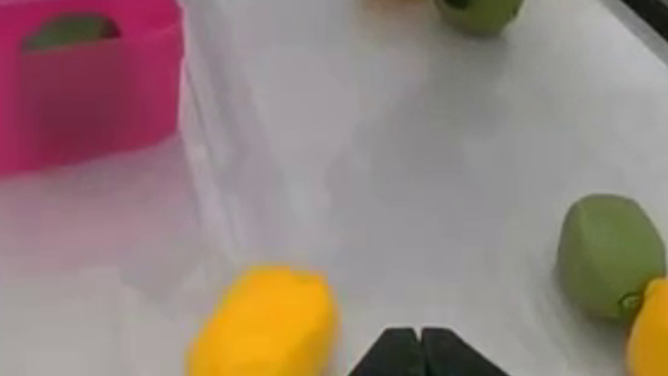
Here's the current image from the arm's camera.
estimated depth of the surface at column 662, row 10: 0.511 metres
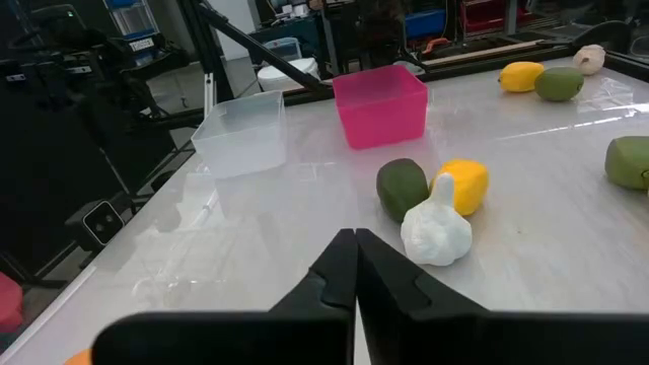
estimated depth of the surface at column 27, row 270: 1.770 metres
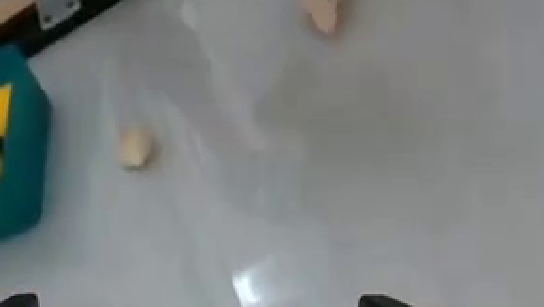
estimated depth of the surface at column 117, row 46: 0.614 metres
